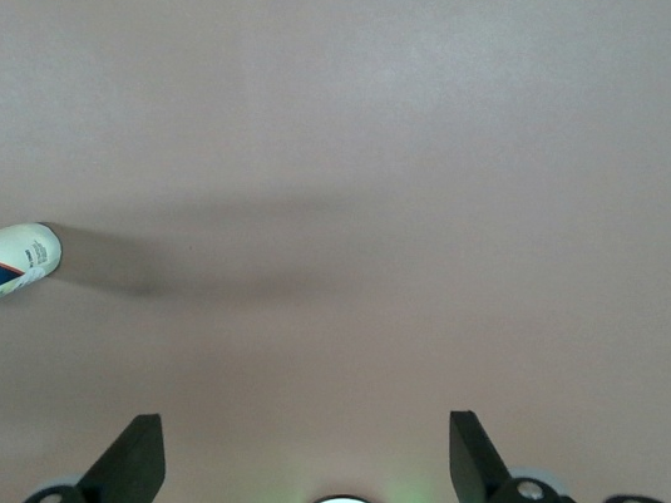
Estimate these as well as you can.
1. The surface at (52, 469) is how far from the camera? (Unit: m) Use a full sentence.
From the lens, the surface at (52, 469) is about 0.736 m away.
2. The surface at (324, 284) is how far from the camera? (Unit: m) Use a full sentence.
From the lens, the surface at (324, 284) is about 0.636 m away.
3. The surface at (395, 28) is how far from the camera? (Unit: m) Use a full sentence.
From the lens, the surface at (395, 28) is about 0.550 m away.
4. The surface at (603, 494) is how far from the camera? (Unit: m) Use a full sentence.
From the lens, the surface at (603, 494) is about 0.700 m away.
5. The surface at (330, 299) is how far from the camera? (Unit: m) Use a full sentence.
From the lens, the surface at (330, 299) is about 0.641 m away.
6. The surface at (459, 180) is how far from the camera? (Unit: m) Use a full sentence.
From the lens, the surface at (459, 180) is about 0.592 m away.
7. Less than 0.3 m from the camera: is that where the surface at (250, 203) is?
No
